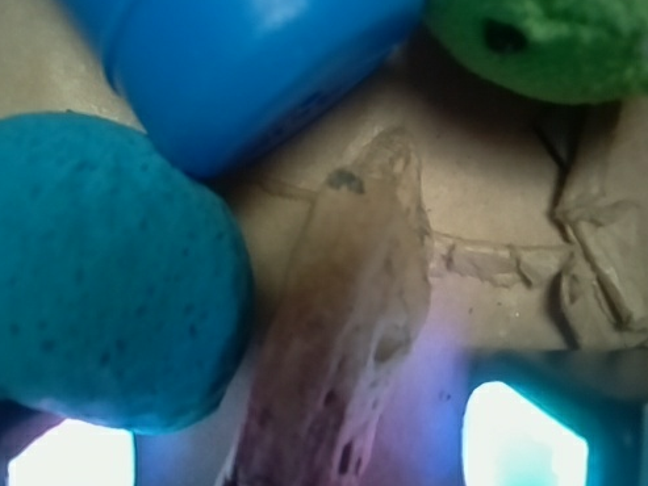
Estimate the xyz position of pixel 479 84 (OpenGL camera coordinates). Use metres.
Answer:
(0.023, 0.023, -0.065)

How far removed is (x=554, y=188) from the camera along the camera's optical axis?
0.066 m

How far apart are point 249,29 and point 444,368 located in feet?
0.168

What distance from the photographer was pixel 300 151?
0.061 meters

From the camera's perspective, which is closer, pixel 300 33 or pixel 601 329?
pixel 300 33

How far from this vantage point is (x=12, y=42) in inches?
2.18

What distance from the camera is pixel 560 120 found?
67 millimetres

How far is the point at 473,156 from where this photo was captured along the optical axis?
2.55 inches

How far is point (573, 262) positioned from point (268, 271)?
0.146 feet

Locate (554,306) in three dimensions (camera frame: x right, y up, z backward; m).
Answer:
(0.034, -0.009, -0.066)

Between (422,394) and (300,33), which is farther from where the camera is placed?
(422,394)

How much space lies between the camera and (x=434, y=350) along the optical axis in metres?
0.063

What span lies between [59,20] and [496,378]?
80mm

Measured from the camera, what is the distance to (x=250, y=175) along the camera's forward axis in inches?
2.36

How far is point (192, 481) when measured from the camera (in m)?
0.059

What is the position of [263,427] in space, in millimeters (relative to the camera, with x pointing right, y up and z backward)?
(-6, -19, -43)

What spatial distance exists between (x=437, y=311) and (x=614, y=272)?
2.7 centimetres

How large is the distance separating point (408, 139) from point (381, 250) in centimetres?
2.2

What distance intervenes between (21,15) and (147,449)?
66mm

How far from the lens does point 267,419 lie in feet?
0.142

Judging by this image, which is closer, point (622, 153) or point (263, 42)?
point (263, 42)
